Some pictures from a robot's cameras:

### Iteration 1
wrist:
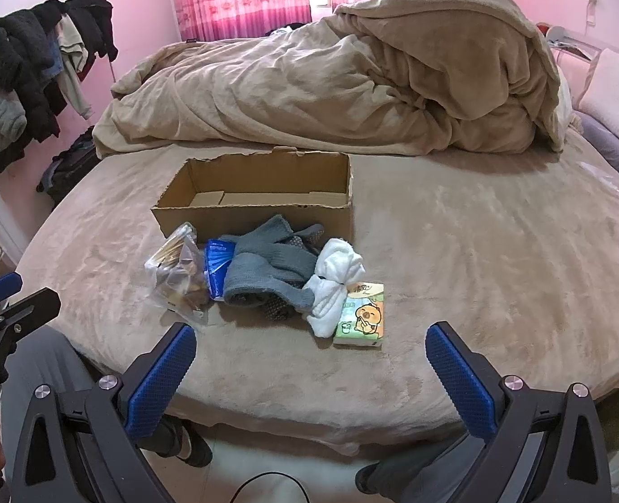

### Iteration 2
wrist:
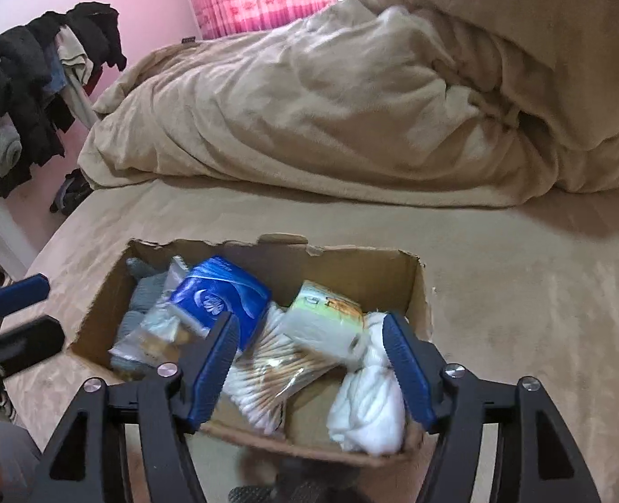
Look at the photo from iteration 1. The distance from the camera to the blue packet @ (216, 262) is 28.5cm.
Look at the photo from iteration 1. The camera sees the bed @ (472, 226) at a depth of 35.5cm.
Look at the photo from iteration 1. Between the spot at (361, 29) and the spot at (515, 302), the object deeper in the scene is the spot at (361, 29).
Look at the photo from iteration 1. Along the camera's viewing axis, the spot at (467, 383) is 7.3cm out.
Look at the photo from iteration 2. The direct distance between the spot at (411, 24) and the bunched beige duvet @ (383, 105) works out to 10.5cm.
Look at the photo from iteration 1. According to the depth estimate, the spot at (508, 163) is 47.8cm from the camera.
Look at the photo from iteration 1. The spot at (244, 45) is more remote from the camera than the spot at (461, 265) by 33.7cm.
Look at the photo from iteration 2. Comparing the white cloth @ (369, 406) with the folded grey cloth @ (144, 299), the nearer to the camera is the white cloth.
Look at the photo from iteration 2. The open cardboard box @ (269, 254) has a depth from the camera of 19.3cm.
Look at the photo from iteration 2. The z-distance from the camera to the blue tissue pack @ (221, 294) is 17.2cm.
